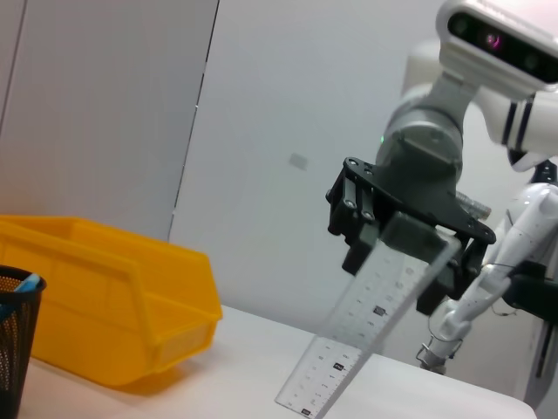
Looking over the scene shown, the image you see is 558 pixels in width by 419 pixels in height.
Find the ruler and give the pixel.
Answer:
(357, 336)

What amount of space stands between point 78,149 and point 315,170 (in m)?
0.380

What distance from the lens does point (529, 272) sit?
1.880 metres

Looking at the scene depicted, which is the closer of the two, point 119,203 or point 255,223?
point 119,203

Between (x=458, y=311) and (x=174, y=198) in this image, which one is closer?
(x=174, y=198)

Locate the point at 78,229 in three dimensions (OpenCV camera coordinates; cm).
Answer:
(-23.5, 2.1, 64.2)

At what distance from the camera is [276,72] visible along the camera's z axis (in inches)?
35.19

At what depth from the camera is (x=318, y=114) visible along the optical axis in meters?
0.879

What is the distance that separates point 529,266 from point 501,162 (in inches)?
21.81

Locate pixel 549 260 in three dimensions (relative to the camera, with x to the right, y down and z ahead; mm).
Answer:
(1006, 179, 1953)

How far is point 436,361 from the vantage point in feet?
6.933

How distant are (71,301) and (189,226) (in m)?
0.449

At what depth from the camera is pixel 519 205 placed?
1946 mm

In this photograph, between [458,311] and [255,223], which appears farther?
[458,311]

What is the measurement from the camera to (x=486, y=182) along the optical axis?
7.466 ft

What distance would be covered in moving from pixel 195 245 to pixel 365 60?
423 millimetres

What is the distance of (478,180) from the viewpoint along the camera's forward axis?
228.3 cm

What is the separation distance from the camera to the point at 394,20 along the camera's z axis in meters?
0.850
